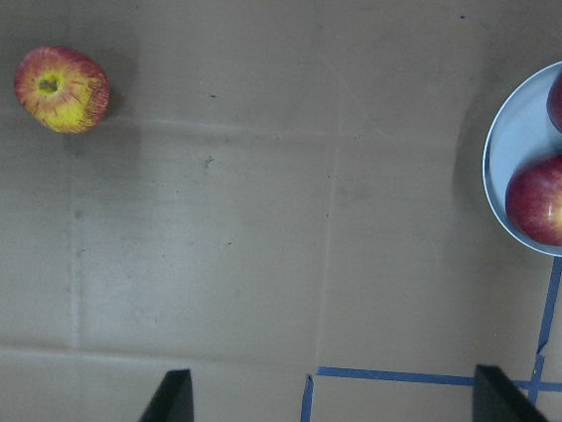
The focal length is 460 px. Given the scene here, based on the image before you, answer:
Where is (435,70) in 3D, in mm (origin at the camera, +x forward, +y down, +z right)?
(420, -129, 142)

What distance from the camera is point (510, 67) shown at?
418mm

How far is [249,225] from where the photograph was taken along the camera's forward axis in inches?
17.72

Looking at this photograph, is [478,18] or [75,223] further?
[75,223]

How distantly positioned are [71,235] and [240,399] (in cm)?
23.8

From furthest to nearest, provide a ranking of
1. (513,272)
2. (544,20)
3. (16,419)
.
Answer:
(16,419) → (513,272) → (544,20)

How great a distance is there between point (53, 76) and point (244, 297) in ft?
0.847

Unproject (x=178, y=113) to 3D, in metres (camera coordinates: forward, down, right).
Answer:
(0.434, -0.091, -0.096)

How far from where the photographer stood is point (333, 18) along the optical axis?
1.363 feet

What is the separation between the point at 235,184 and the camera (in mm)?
443

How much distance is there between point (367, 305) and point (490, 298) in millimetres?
123

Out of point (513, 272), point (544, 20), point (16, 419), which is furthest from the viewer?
point (16, 419)

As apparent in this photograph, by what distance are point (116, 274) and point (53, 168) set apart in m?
0.118

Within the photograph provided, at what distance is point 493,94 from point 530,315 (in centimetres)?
22.3

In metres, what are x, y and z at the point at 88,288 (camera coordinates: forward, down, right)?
(0.464, 0.077, -0.191)

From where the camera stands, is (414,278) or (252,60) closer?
(252,60)

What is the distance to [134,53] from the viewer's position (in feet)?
1.399

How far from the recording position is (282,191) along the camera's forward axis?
1.454ft

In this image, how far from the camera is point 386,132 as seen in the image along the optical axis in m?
0.431

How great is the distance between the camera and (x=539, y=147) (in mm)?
421

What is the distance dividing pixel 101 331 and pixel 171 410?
38.6 cm

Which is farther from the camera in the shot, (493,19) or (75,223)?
(75,223)

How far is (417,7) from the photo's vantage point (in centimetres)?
41.2
